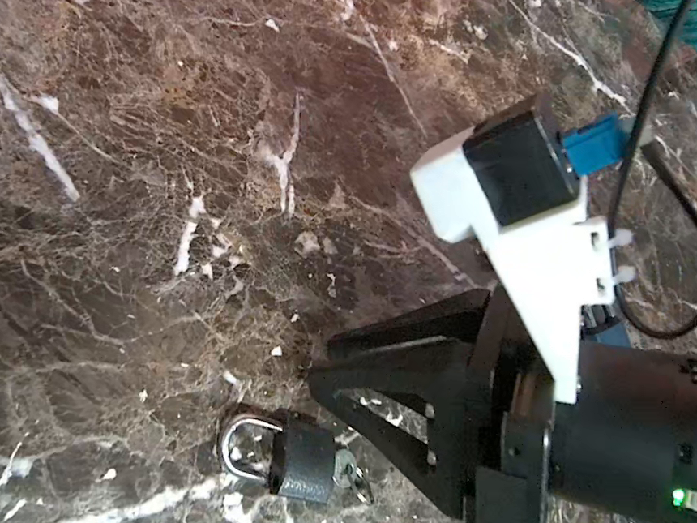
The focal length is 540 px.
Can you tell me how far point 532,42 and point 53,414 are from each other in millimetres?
473

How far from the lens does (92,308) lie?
0.707ft

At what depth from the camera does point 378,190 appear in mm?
344

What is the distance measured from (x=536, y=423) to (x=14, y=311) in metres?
0.190

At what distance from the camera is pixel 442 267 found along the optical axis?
367mm

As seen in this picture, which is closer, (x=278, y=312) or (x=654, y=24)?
(x=278, y=312)

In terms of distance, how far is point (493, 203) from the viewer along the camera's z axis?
0.192 meters

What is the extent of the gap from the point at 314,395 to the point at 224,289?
0.063 meters

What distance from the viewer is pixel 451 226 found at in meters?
0.200

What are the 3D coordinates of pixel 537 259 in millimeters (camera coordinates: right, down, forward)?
(60, -1, 194)

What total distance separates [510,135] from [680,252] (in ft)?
1.648

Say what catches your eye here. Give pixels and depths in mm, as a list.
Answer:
- key (350, 474): 286 mm
- grey padlock (291, 460): 251 mm

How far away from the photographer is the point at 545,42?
1.708ft

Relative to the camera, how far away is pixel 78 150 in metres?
0.223

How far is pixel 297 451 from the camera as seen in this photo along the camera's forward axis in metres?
0.255

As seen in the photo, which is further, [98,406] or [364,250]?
[364,250]

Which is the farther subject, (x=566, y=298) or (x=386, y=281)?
(x=386, y=281)

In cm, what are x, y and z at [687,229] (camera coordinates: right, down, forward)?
(33.7, -3.2, 62.9)
